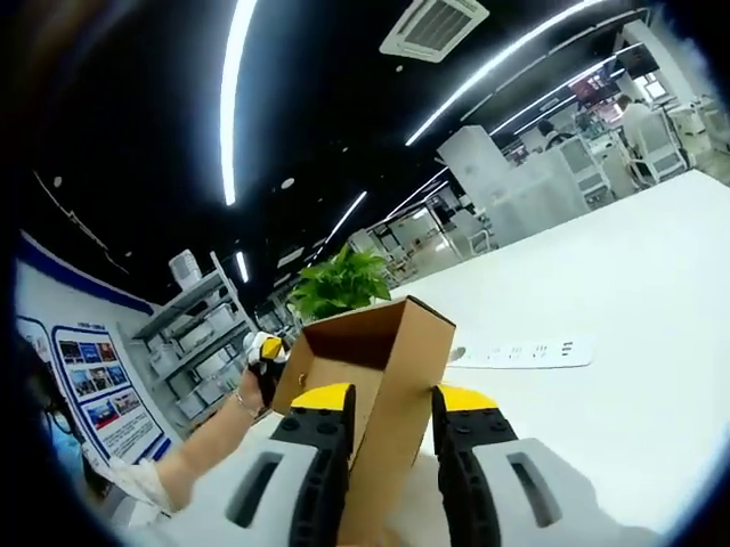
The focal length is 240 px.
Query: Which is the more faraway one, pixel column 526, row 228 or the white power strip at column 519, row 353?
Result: pixel column 526, row 228
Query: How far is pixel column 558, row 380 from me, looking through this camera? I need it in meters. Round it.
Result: about 0.22 metres
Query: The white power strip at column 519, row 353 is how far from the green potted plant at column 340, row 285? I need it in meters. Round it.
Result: about 0.56 metres
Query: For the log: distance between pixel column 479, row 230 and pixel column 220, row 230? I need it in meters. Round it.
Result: about 3.63 metres
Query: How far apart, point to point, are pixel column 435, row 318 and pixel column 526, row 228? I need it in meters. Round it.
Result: about 0.95 metres
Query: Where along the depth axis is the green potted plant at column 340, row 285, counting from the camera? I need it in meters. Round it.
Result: about 0.74 metres
